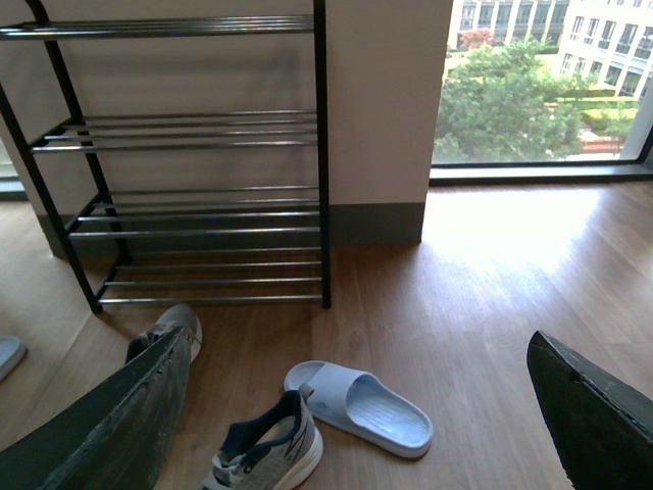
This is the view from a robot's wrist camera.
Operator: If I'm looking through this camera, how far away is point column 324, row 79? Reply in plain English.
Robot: Approximately 58.1 cm.
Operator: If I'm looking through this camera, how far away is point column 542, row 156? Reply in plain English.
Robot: Approximately 142.9 cm.
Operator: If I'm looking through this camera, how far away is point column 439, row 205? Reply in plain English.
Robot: Approximately 122.6 cm.
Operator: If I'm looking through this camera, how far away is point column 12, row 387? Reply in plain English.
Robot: Approximately 70.2 cm.
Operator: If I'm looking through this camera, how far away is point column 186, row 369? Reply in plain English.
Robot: Approximately 9.6 cm.
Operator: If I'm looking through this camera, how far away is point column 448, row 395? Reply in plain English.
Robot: Approximately 68.0 cm.
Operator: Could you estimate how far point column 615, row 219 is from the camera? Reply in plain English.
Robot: 115.7 cm.
